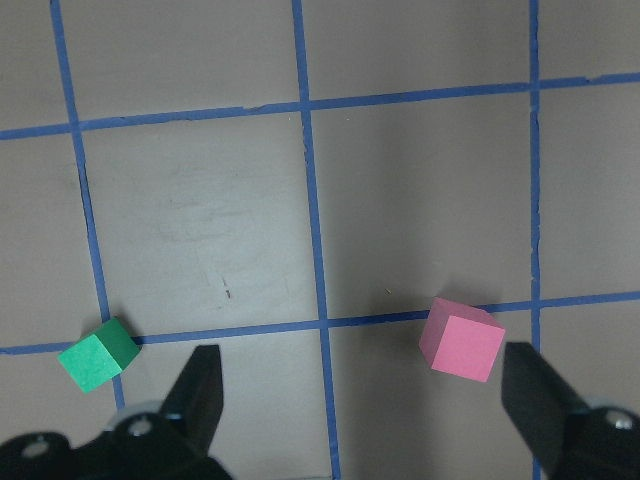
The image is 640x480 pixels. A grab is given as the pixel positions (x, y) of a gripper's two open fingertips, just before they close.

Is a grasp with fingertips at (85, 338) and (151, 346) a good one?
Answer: No

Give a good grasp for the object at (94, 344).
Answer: [[67, 338], [140, 364]]

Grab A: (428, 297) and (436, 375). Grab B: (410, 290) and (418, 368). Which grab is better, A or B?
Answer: A

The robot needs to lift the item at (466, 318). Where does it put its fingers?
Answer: [[417, 341], [499, 318]]

